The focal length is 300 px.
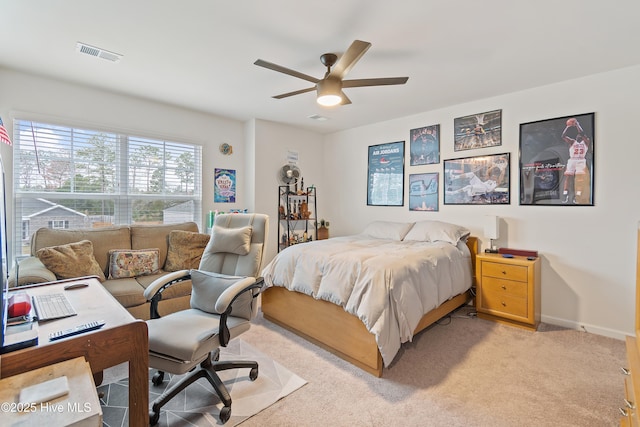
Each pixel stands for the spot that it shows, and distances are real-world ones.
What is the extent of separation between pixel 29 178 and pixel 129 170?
0.91m

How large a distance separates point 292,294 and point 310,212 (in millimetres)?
2574

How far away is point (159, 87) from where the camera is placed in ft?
11.0

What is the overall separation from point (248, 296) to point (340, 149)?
3756 mm

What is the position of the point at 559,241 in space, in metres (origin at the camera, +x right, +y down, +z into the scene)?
(2.54, 0.30, 3.17)

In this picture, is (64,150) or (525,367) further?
(64,150)

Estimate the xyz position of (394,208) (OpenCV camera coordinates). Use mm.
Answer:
(1135, -76, 4566)

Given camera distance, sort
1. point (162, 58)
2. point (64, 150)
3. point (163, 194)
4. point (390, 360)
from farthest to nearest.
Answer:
point (163, 194)
point (64, 150)
point (162, 58)
point (390, 360)

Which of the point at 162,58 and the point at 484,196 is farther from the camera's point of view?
the point at 484,196

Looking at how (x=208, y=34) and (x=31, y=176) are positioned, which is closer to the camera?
(x=208, y=34)

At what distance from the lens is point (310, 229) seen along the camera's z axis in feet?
17.5

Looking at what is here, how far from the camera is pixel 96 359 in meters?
1.15

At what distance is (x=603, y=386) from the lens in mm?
2078

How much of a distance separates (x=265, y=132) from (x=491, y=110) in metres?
3.11

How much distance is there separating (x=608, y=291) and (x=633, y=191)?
0.98 metres

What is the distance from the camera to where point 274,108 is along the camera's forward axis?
406cm

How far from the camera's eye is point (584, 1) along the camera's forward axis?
1898 mm

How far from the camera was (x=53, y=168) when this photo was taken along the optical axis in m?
3.17

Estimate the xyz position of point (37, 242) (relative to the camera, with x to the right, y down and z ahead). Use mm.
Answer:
(-2633, 270, 2793)

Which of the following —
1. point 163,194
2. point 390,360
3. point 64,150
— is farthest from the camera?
point 163,194

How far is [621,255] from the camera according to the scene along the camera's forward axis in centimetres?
284

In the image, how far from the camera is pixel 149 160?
387cm

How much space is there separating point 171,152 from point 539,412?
14.8ft
